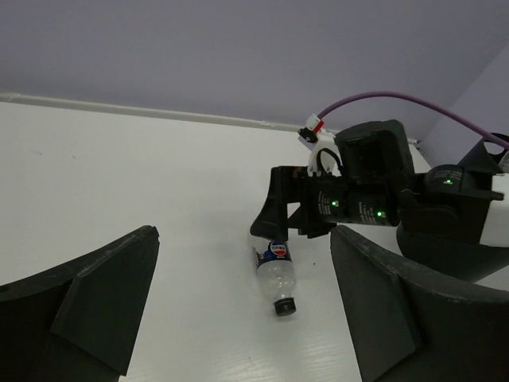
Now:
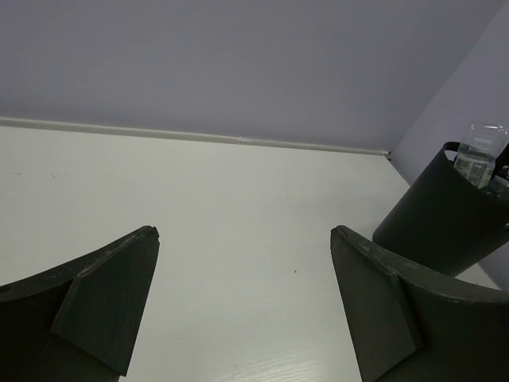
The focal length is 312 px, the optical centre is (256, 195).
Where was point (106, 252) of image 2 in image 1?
on the gripper
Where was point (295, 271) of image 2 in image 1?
[314, 263]
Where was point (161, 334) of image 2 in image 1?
[176, 322]
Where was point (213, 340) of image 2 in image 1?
[228, 330]
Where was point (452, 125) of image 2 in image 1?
[492, 113]
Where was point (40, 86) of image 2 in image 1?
[62, 64]
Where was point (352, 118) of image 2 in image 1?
[381, 104]
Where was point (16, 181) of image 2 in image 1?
[37, 161]
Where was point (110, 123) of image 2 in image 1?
[130, 104]
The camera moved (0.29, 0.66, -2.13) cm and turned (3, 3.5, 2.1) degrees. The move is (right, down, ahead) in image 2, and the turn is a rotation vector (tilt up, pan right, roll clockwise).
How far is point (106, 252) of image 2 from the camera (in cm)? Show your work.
In image 1: it moves with the camera, so can't triangulate
Depth by eye: about 10.5 cm
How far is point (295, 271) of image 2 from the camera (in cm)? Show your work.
In image 1: (314, 263)
Lens distortion: small
Without the rotation = (314, 263) rotated by (-3, -3.5, -2.1) degrees = (298, 278)
Shift in y = 278 - 271 = 7 px, too small to triangulate
Depth by eye: about 56.7 cm
